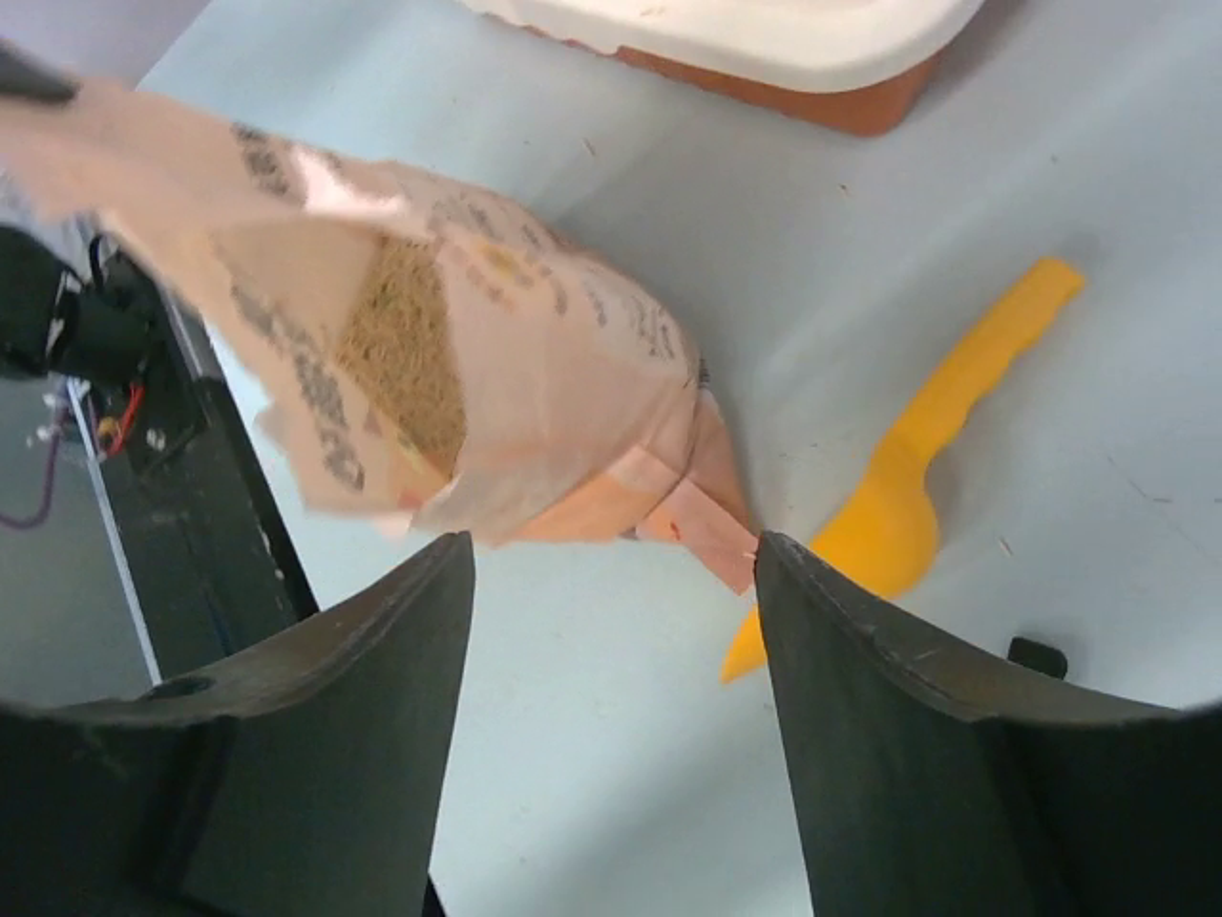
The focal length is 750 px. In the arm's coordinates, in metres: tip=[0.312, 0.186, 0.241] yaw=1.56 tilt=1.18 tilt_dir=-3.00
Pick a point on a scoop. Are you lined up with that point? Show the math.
Scoop: at (881, 539)
Going straight down, the gripper lands at: (789, 613)
Error right in the picture ≈ 0.046 m
Error up in the picture ≈ 0.024 m
Picture right, in the arm's axes = (cos(yaw), sin(yaw)) = (cos(1.56), sin(1.56)) = (0.011, 1.000)
Picture up, in the arm's axes = (-sin(yaw), cos(yaw)) = (-1.000, 0.011)
Move = error right · picture right + error up · picture up = 0.046 · (0.011, 1.000) + 0.024 · (-1.000, 0.011) = (-0.023, 0.046) m
Target = tip + move = (0.312, 0.186) + (-0.023, 0.046) = (0.289, 0.232) m
Length of the move = √((-0.023)² + 0.046²) = 0.051 m
Lined up (within 0.02 m)? 0.051 ≥ 0.02, so no
